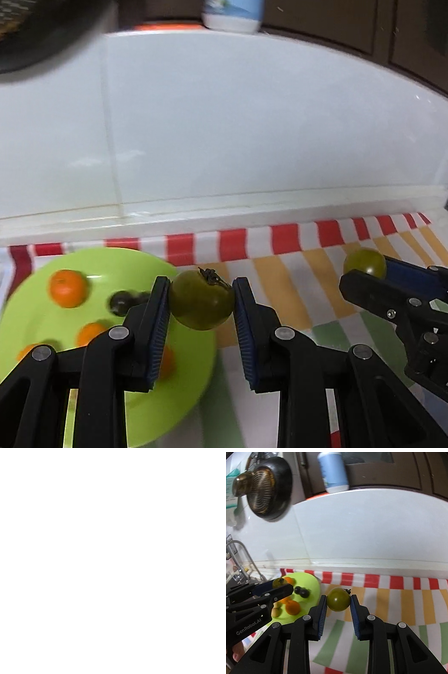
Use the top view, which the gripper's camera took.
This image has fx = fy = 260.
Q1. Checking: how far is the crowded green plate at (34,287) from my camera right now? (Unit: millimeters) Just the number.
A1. 224

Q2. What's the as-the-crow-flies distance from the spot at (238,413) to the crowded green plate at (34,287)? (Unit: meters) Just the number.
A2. 0.241

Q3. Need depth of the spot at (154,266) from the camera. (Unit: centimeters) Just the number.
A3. 27.0

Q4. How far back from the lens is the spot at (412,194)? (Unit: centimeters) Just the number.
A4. 41.2

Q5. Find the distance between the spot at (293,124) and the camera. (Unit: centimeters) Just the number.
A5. 27.6

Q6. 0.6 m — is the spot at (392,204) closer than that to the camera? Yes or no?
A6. yes

